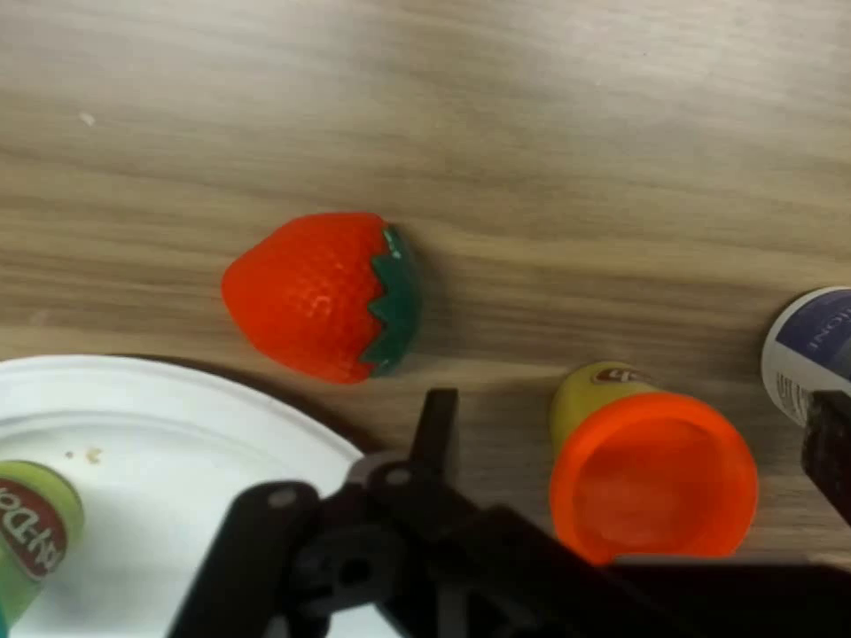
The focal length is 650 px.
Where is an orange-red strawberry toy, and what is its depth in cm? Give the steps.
Pixel: (313, 298)
Edge pixels: (234, 322), (419, 279)
Span in the image = √((419 − 234)² + (322 − 279)²) = 190 px
Real span ≈ 4.7 cm
Depth = focal length × real span ÷ span in the image = 650 × 4.7 ÷ 190 = 16.1 cm
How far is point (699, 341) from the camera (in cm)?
20.8
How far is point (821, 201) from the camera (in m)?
0.200
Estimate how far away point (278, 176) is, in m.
0.184
